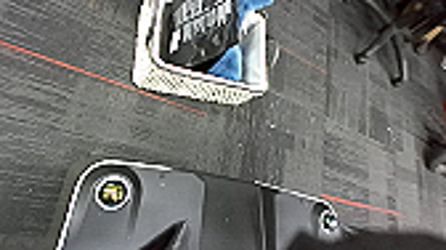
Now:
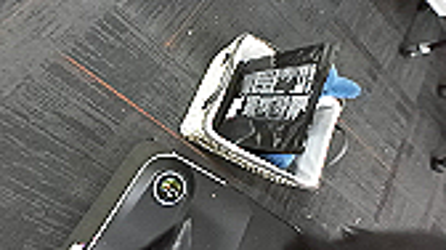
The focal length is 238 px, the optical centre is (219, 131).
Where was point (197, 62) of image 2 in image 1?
[127, 17]
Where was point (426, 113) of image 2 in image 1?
[339, 19]
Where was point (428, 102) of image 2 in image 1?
[339, 10]
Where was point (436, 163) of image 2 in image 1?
[359, 57]
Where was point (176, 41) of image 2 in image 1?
[98, 0]
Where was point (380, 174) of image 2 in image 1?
[319, 78]
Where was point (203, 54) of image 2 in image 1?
[130, 7]
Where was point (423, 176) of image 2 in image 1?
[352, 71]
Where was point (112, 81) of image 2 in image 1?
[49, 52]
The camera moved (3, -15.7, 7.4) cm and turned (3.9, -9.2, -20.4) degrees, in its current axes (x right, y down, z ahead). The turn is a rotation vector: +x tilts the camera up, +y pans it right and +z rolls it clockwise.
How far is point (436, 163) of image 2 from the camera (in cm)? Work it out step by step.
In image 1: (359, 57)
Lens distortion: small
Without the rotation = (359, 57) rotated by (-3.9, 9.2, 20.4) degrees = (431, 132)
Shift in y = 132 - 163 = -31 px
Pixels from centre = 132 - 131 = 1 px
Depth = (focal length × move down - pixels from centre × move ahead) / shift = (238 × (-15.7) - 1 × 7.4) / (-31) = (-3736.6 - 7.4) / (-31) = -3744 / (-31) = 120.8 cm
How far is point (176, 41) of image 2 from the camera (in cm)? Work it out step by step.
In image 1: (98, 0)
Lens distortion: small
Without the rotation = (98, 0) rotated by (-3.9, 9.2, 20.4) degrees = (190, 2)
Shift in y = 2 - 41 = -39 px
Pixels from centre = 2 - 131 = -129 px
Depth = (focal length × move down - pixels from centre × move ahead) / shift = (238 × (-15.7) - (-129) × 7.4) / (-39) = (-3736.6 - (-954.6)) / (-39) = -2782 / (-39) = 71.3 cm
